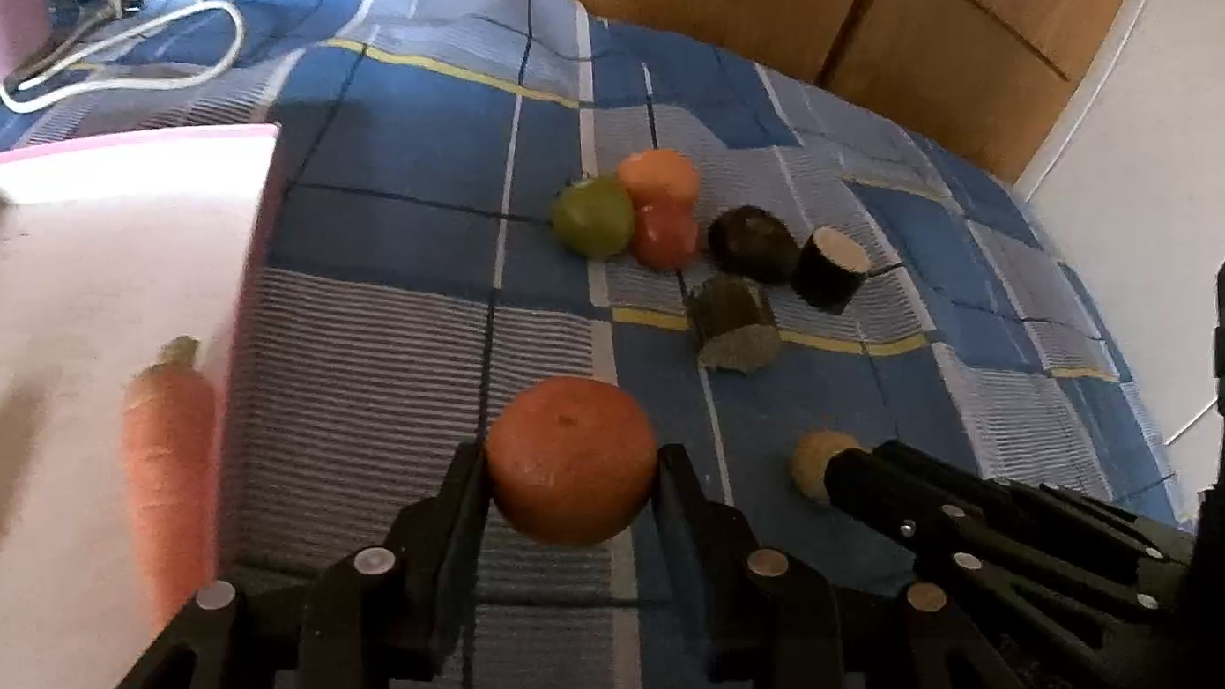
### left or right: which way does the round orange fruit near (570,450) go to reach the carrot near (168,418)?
Left

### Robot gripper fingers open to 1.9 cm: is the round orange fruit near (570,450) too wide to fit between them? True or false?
True

